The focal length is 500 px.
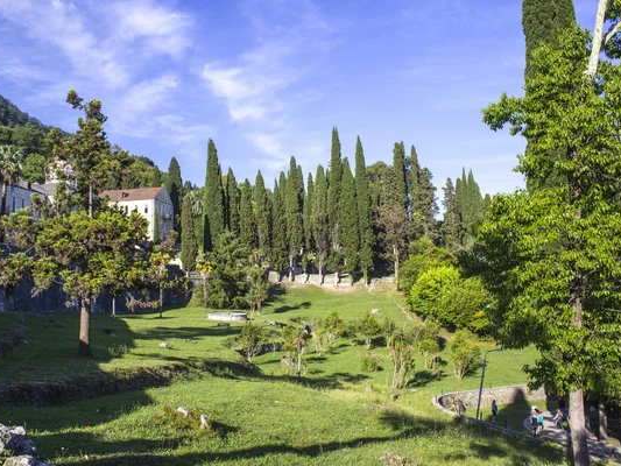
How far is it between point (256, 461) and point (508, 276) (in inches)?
299

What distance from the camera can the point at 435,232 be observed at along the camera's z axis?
256 feet

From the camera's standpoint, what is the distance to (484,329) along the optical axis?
153ft

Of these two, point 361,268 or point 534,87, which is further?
point 361,268

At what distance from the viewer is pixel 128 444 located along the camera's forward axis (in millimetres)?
11312

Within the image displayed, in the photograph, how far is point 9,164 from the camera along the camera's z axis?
46.5 metres

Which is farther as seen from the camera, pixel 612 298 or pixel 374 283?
pixel 374 283

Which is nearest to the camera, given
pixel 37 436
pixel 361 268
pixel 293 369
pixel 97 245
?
pixel 37 436

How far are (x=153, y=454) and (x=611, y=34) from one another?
1507 cm

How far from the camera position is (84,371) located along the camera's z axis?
17.5 meters

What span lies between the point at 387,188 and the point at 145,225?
59.9 metres

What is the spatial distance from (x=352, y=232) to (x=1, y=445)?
64399 millimetres

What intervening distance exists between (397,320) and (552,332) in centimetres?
4166

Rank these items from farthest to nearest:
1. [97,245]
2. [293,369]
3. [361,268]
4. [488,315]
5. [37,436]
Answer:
[361,268] → [293,369] → [97,245] → [488,315] → [37,436]

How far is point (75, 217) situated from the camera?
20584mm

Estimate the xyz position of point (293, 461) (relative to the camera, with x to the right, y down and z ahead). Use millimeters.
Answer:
(-417, 5411, 11774)

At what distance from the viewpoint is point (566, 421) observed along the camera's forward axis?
92.9 feet

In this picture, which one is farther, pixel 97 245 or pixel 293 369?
pixel 293 369

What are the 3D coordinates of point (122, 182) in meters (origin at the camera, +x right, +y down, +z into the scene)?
(-8.16, -2.20, 21.46)

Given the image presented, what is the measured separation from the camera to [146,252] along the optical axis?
74.9 feet

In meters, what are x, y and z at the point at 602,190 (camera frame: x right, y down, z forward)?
(6.87, -1.00, 11.91)

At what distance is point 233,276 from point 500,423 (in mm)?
35999

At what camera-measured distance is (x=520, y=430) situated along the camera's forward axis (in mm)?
25974
